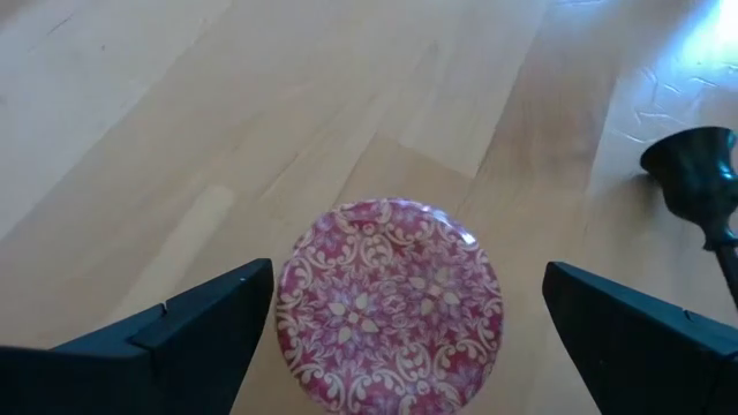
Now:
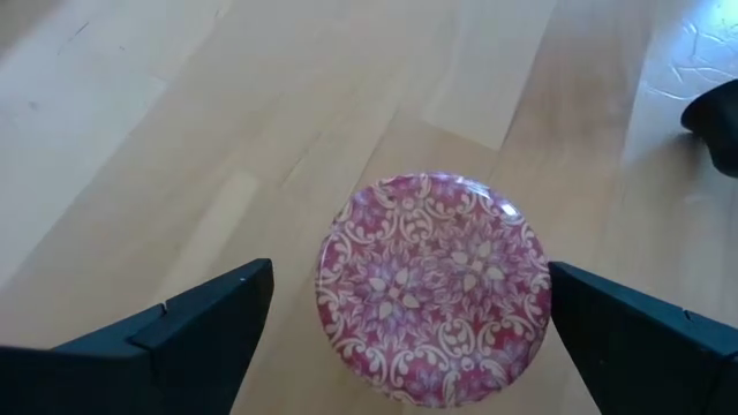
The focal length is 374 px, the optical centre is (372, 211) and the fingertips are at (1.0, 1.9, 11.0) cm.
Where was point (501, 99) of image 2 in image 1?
[477, 129]
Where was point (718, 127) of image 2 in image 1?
[674, 171]
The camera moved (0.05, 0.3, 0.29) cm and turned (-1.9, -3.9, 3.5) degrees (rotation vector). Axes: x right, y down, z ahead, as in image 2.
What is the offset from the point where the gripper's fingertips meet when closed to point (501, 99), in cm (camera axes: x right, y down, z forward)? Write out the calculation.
Same point in image 1: (477, 129)
Lens distortion: small
Corrected for the turn = (477, 129) rotated by (1.9, 3.9, -3.5) degrees = (500, 107)
Parallax in y = 107 - 99 = 8 px, too small to triangulate
Depth by eye: about 16.5 cm
Right of the camera = (x - centre x) * depth / focal length = (501 - 372) * 16.5 / 374 = 5.7 cm
Down from the camera = (y - centre y) * depth / focal length = (99 - 211) * 16.5 / 374 = -4.9 cm
From the fingertips = (right, down, depth) - fingertips = (5.7, -4.9, 16.5) - (1.0, 1.9, 11.0) = (4.7, -6.8, 5.5) cm
Is that point where the fingertips would close? no
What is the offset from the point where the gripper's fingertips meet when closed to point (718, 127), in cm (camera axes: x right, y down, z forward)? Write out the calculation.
Same point in image 1: (674, 171)
Lens distortion: small
Corrected for the turn = (674, 171) rotated by (1.9, 3.9, -3.5) degrees = (717, 135)
Parallax in y = 135 - 127 = 8 px, too small to triangulate
Depth by eye: about 14.2 cm
Right of the camera: about 13.3 cm
Down from the camera: about -3.2 cm
From the fingertips = (right, down, depth) - fingertips = (13.3, -3.2, 14.2) - (1.0, 1.9, 11.0) = (12.3, -5.1, 3.2) cm
Is that point where the fingertips would close? no
